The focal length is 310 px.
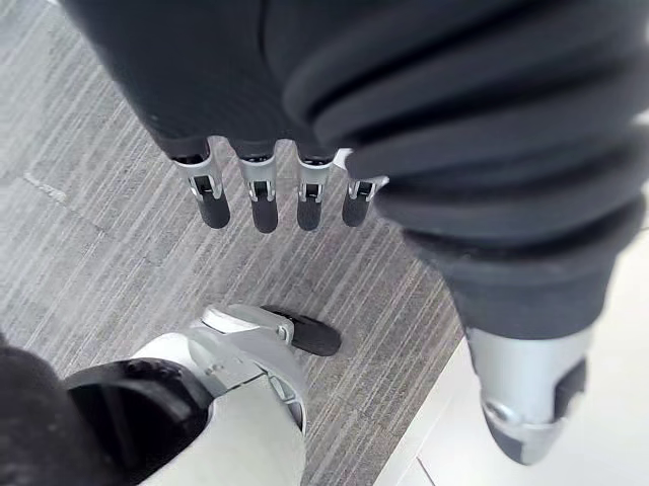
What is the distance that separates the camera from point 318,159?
0.477ft

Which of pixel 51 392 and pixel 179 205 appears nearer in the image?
pixel 51 392

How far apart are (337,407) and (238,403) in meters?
0.453

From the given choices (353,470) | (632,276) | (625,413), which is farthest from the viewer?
(353,470)

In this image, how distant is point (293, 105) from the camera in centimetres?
6.7

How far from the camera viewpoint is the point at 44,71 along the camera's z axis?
627mm

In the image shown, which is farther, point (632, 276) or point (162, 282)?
point (162, 282)

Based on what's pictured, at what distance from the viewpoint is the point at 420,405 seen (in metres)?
0.566

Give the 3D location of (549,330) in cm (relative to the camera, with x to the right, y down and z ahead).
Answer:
(4.8, 1.8, 6.9)

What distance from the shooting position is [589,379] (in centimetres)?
31.7

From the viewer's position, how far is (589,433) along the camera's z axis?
0.928 ft

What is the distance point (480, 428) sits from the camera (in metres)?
0.450

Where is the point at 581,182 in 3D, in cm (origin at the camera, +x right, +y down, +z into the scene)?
(4.1, -1.1, 5.0)

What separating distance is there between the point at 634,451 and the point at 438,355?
331 millimetres

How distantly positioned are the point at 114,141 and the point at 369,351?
2.139 ft

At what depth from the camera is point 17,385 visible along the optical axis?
0.083 m

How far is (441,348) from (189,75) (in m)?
0.590

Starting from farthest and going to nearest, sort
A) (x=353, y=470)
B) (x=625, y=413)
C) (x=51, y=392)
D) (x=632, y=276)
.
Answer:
1. (x=353, y=470)
2. (x=632, y=276)
3. (x=625, y=413)
4. (x=51, y=392)

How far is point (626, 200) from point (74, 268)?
77.7cm

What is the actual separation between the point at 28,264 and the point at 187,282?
12.60 inches

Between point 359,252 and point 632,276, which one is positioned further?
point 359,252

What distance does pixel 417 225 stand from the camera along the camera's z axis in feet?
0.218

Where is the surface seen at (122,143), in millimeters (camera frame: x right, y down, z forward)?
(-422, -219, 614)
